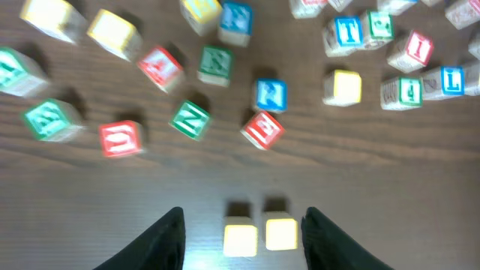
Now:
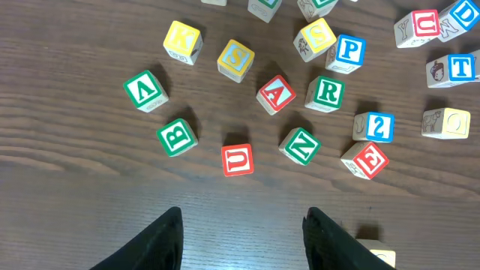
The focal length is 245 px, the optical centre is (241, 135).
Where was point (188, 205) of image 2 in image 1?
[77, 194]
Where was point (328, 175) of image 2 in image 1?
[229, 150]
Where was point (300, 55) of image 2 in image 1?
[193, 28]
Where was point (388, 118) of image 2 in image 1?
[280, 86]
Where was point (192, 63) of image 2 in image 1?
[70, 40]
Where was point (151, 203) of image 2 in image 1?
[33, 196]
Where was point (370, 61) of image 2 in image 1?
[265, 31]
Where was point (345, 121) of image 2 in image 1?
[243, 93]
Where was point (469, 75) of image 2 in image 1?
[357, 41]
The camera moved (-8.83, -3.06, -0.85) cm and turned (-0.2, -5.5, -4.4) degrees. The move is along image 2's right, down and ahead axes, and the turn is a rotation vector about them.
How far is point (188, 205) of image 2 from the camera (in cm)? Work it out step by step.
In image 1: (77, 194)
Lens distortion: small
Corrected for the turn = (77, 194) rotated by (0.2, 5.5, 4.4) degrees = (106, 179)
Parallax in x = 106 - 188 = -82 px
Pixels from centre = 106 - 241 = -135 px
Depth = (focal length · move right - pixels from centre · move ahead) / parallax = (245 · (-8.83) - (-135) · (-0.85)) / (-82) = (-2163.35 - 114.75) / (-82) = -2278.1 / (-82) = 27.8 cm
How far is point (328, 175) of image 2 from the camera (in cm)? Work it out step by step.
In image 1: (229, 150)
Lens distortion: small
Corrected for the turn = (229, 150) rotated by (0.2, 5.5, 4.4) degrees = (251, 149)
Parallax in x = 251 - 328 = -77 px
Pixels from centre = 251 - 241 = 10 px
Depth = (focal length · move right - pixels from centre · move ahead) / parallax = (245 · (-8.83) - 10 · (-0.85)) / (-77) = (-2163.35 - (-8.5)) / (-77) = -2154.85 / (-77) = 28.0 cm
